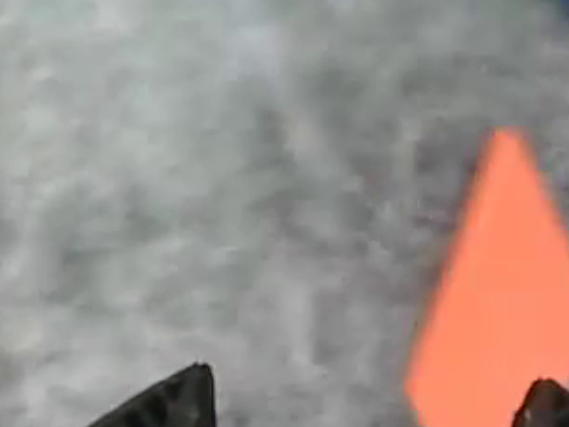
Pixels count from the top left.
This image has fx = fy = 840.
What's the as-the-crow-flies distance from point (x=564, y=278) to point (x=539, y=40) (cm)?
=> About 4.0 cm.
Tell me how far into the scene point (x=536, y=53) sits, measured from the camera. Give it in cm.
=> Maybe 14.1 cm.
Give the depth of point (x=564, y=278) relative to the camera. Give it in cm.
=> Its depth is about 14.6 cm.
